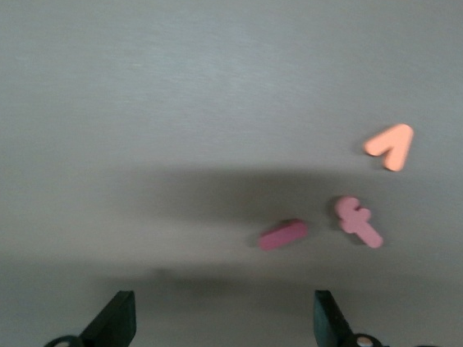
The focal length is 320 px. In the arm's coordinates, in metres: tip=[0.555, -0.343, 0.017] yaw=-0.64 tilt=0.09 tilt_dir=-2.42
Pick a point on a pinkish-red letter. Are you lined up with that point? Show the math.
Pinkish-red letter: at (357, 221)
Where the gripper would land: (228, 274)
Gap right in the image: about 0.074 m
Gap up in the image: about 0.033 m
Image right, in the arm's axes = (cos(yaw), sin(yaw)) = (cos(-0.64), sin(-0.64)) = (0.802, -0.597)
Image up, in the arm's axes = (-sin(yaw), cos(yaw)) = (0.597, 0.802)
Move = gap right * image right + gap up * image up = 0.074 * (0.802, -0.597) + 0.033 * (0.597, 0.802) = (0.079, -0.018) m
New position = tip + move = (0.555, -0.343) + (0.079, -0.018) = (0.634, -0.361) m
Length of the move = sqrt(0.079^2 + (-0.018)^2) = 0.081 m
Lined up (within 0.02 m)? 0.081 >= 0.02, so no
